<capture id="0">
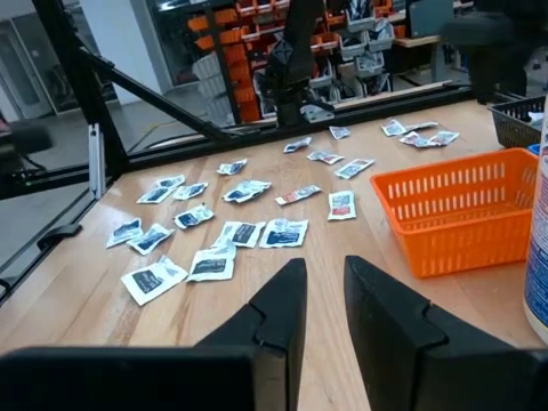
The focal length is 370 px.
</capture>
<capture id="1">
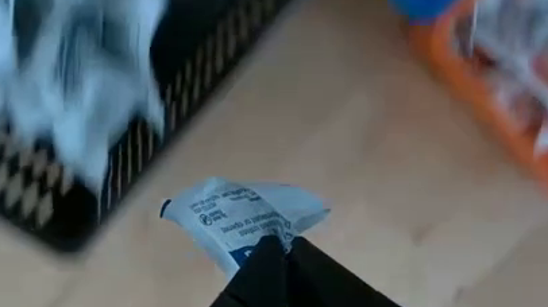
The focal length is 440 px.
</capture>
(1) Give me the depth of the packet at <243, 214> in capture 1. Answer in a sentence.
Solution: The packet at <243, 214> in capture 1 lies at roughly 0.119 metres from the camera.
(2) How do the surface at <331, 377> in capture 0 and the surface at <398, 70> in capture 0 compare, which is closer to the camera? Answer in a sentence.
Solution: Of the surface at <331, 377> in capture 0 and the surface at <398, 70> in capture 0, the camera is closer to the surface at <331, 377> in capture 0.
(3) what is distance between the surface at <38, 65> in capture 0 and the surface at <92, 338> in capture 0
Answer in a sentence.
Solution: Taking depth into account, the surface at <38, 65> in capture 0 and the surface at <92, 338> in capture 0 are 5.407 metres apart.
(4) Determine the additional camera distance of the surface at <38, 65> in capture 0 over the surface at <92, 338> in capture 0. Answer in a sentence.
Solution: The surface at <38, 65> in capture 0 is more remote from the camera than the surface at <92, 338> in capture 0 by 4.281 metres.
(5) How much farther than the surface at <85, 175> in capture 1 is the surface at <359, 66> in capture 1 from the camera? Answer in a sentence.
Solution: Relative to the camera, the surface at <359, 66> in capture 1 is deeper than the surface at <85, 175> in capture 1 by 0.039 metres.
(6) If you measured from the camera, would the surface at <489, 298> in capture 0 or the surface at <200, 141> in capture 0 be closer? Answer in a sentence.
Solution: Between the surface at <489, 298> in capture 0 and the surface at <200, 141> in capture 0, the one more in the foreground is the surface at <489, 298> in capture 0.
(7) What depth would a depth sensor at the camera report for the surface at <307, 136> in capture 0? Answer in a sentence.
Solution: Relative to the camera, the surface at <307, 136> in capture 0 sits at a depth of 0.714 metres.
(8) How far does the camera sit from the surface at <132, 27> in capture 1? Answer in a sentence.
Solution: The surface at <132, 27> in capture 1 has a depth from the camera of 0.145 metres.
